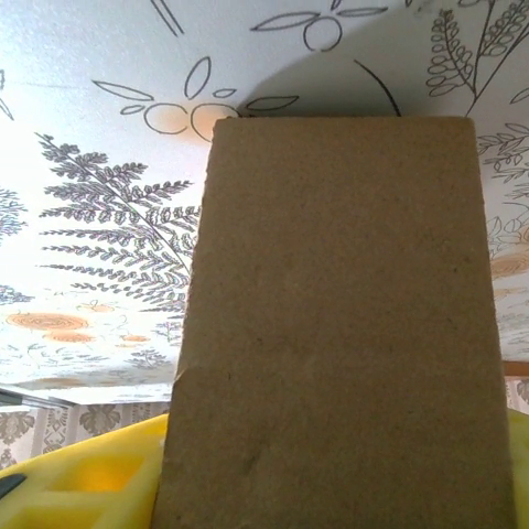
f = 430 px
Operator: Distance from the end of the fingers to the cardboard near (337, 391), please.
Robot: 3.1 centimetres
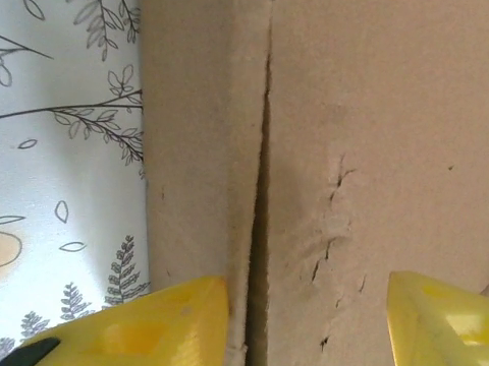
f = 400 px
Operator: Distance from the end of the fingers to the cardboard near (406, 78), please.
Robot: 6.7 centimetres
